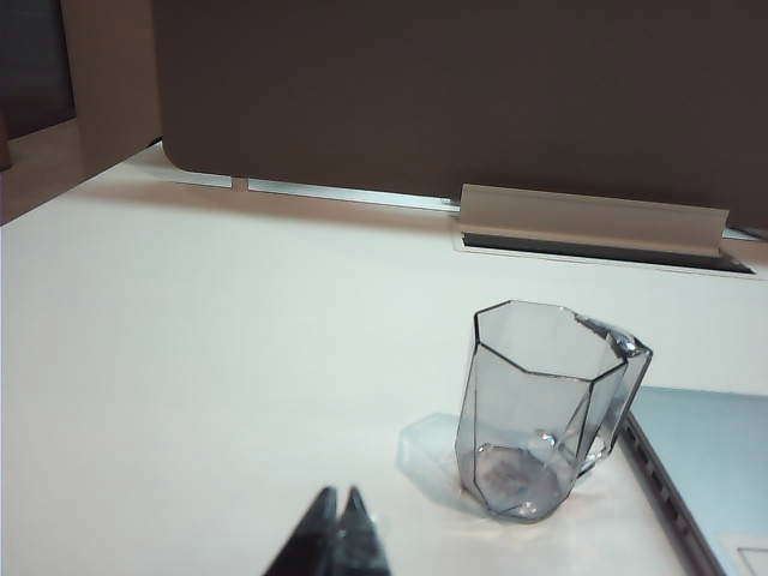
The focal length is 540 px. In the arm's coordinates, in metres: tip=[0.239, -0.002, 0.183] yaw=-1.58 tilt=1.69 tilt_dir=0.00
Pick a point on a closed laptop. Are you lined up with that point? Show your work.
Closed laptop: pixel (708, 469)
Where the gripper would land if lowered straight down: below the picture
Gap right in the picture: about 0.207 m
Gap up in the picture: about 0.191 m
Picture right, in the arm's axes = (cos(yaw), sin(yaw)) = (cos(-1.58), sin(-1.58)) = (-0.009, -1.000)
Picture up, in the arm's axes = (-sin(yaw), cos(yaw)) = (1.000, -0.009)
Move = gap right * picture right + gap up * picture up = 0.207 * (-0.009, -1.000) + 0.191 * (1.000, -0.009) = (0.189, -0.209) m
New position = tip + move = (0.239, -0.002) + (0.189, -0.209) = (0.428, -0.211) m
Length of the move = sqrt(0.189^2 + (-0.209)^2) = 0.282 m
Lined up (within 0.02 m)? 0.282 >= 0.02, so no
